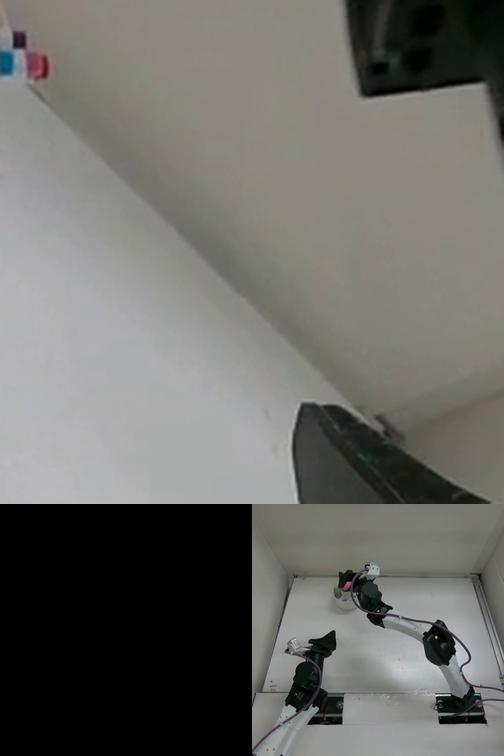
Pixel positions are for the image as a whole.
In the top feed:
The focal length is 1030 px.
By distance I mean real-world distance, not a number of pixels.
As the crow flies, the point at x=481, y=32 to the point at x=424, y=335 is 29 inches.
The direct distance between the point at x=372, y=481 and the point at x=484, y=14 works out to 8 inches.
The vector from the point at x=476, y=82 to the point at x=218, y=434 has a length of 17 inches.
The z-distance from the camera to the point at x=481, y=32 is 12 inches.
